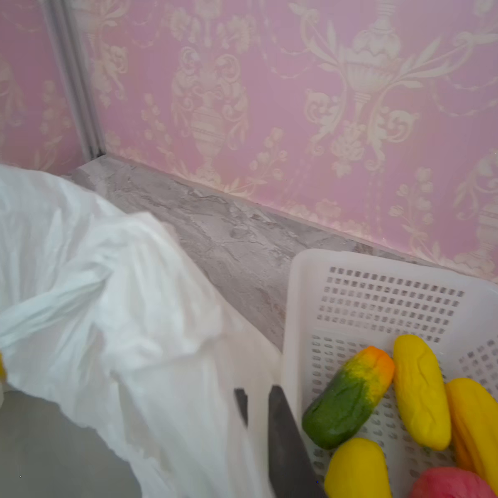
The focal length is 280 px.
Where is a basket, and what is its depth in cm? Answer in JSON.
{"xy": [360, 299], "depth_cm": 36.0}
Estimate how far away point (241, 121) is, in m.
0.542
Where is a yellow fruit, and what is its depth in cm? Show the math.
Position in the image: (357, 478)
Opposite edges: (328, 467), (386, 467)
Apparent span = 386 - 328 = 58 px
True span ≈ 4.8 cm
Distance from the camera = focal length * true span / apparent span = 280 * 4.8 / 58 = 23.2 cm
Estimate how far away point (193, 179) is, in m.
0.664
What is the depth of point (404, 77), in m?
0.408
